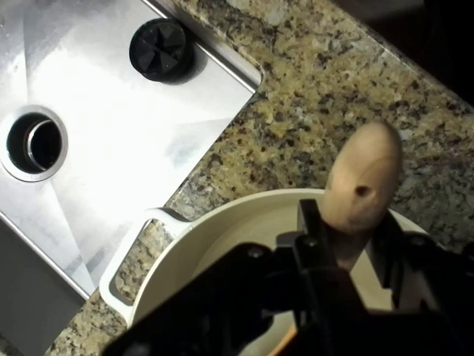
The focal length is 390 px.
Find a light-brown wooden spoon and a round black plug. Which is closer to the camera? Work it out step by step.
Light-brown wooden spoon: at (364, 169), depth: about 13.1 cm
Round black plug: at (159, 50), depth: about 51.0 cm
Depths: 13.1 < 51.0
Closer: light-brown wooden spoon
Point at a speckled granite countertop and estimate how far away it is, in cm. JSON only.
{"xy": [298, 105], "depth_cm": 35.5}
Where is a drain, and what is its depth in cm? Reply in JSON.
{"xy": [34, 143], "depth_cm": 58.0}
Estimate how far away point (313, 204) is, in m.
0.170
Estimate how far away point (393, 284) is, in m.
0.146
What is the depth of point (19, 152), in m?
0.577
